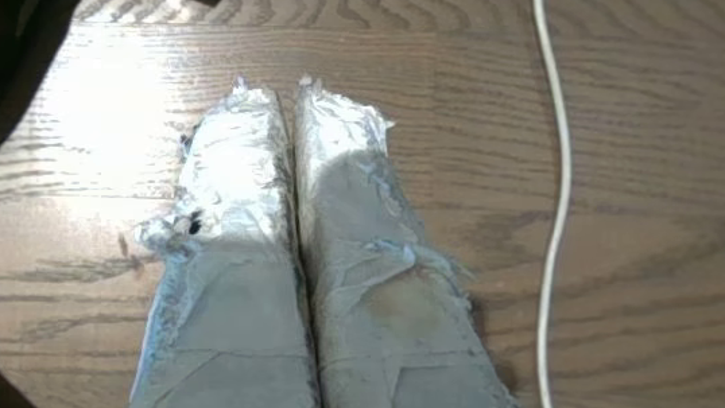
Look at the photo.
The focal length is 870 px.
depth to the spot at <274, 69> = 65.4 cm.
depth to the spot at <65, 247> = 62.8 cm.
depth to the spot at <285, 12> = 65.2 cm.
depth to the spot at <709, 206> = 70.7 cm.
depth to the spot at <183, 19> = 64.0 cm.
depth to the spot at <673, 284> = 70.5 cm.
